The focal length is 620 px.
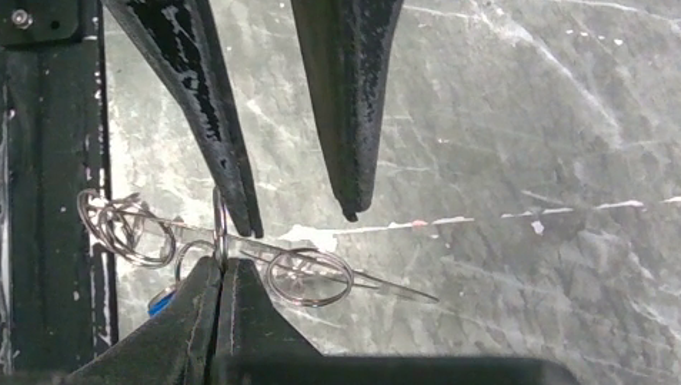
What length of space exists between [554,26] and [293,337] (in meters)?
0.366

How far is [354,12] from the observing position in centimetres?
9.8

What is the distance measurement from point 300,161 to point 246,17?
0.333 ft

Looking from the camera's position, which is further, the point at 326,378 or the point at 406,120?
the point at 406,120

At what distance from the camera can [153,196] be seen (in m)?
0.372

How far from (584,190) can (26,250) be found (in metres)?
0.339

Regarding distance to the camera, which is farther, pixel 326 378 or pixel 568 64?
pixel 568 64

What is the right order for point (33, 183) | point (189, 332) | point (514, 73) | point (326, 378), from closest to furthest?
point (326, 378), point (189, 332), point (33, 183), point (514, 73)

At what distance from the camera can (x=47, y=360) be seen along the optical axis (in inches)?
13.70

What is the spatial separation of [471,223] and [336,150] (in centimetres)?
27.5

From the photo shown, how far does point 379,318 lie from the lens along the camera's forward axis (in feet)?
1.212

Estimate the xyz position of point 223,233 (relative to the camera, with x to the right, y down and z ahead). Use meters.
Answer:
(-0.070, 0.024, 0.364)

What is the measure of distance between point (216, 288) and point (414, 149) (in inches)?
11.17

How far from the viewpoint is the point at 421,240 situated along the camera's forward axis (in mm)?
379

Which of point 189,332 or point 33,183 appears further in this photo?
point 33,183

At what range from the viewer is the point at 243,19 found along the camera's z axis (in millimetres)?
395

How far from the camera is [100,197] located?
36.8 cm

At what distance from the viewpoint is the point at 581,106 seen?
0.400 meters

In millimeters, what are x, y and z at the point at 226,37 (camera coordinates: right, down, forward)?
(-74, -99, 392)

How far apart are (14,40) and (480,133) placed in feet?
0.985

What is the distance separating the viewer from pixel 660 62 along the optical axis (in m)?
0.408

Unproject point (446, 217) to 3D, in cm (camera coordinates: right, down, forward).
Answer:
(6.1, 1.5, 38.2)

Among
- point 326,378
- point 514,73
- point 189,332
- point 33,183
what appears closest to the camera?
point 326,378
